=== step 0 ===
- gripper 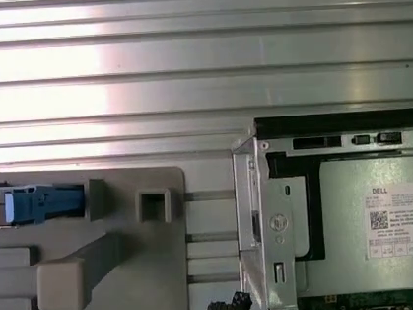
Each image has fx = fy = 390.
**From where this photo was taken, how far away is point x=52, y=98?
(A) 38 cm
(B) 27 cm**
(A)

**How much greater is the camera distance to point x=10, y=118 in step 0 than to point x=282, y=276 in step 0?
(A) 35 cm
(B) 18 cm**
(B)

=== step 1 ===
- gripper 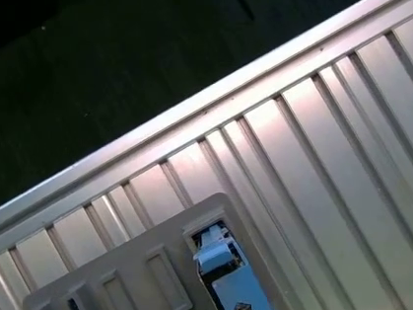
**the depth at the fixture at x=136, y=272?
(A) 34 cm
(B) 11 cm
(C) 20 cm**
(A)

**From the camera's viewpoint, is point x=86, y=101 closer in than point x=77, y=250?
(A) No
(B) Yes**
(A)

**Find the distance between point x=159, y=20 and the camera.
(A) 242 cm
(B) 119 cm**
(B)

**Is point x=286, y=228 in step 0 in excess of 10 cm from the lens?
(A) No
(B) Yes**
(B)

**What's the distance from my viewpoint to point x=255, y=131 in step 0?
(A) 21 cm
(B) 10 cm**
(A)

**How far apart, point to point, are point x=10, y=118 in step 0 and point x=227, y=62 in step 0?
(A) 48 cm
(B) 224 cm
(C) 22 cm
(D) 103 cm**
(C)

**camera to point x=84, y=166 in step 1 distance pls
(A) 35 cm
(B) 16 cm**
(A)

